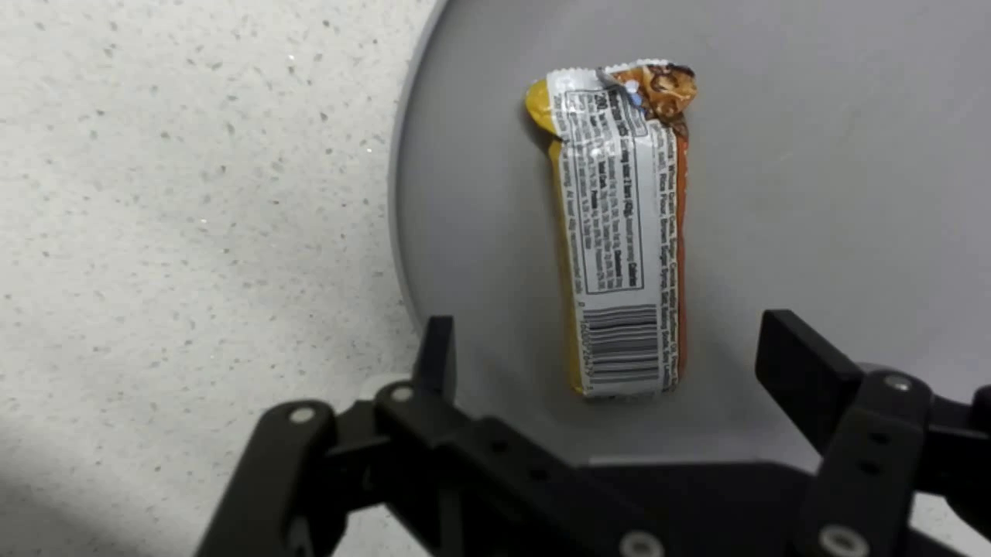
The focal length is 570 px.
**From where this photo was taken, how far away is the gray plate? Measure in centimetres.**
19.8 cm

